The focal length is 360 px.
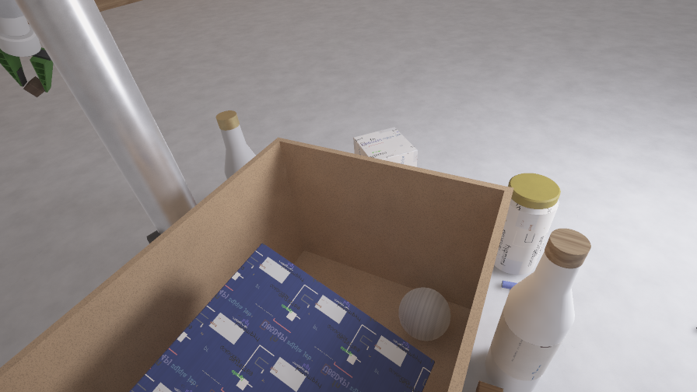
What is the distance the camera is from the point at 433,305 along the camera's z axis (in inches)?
17.48

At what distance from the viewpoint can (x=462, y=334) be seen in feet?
1.572

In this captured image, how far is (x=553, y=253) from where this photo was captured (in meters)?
0.297

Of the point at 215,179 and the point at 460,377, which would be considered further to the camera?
the point at 215,179

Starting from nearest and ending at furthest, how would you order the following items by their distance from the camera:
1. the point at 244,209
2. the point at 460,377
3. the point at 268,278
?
the point at 460,377, the point at 268,278, the point at 244,209

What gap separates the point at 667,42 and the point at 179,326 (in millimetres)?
1676

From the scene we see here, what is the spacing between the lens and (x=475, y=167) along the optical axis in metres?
0.767

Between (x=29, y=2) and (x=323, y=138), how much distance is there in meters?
0.639

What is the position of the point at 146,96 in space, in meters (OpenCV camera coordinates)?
(-0.682, -0.335, 1.213)

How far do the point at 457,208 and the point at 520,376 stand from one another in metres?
0.194

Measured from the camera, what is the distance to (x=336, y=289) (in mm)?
550

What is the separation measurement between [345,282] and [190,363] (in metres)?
0.301

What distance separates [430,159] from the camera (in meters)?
0.802

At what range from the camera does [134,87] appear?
15.14 inches

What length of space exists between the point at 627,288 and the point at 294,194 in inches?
19.74

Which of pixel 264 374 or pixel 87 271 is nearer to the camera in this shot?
pixel 264 374

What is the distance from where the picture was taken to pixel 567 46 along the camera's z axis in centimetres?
127.9

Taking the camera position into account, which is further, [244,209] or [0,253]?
[0,253]

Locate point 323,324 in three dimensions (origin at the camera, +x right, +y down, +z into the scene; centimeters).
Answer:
(-2.2, 11.4, 31.7)

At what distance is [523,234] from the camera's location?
49.0 cm

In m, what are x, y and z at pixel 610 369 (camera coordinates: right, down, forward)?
(0.317, 0.210, 0.434)

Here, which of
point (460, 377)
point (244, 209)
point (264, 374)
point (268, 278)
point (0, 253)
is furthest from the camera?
point (0, 253)

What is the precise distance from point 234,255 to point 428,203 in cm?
24.9
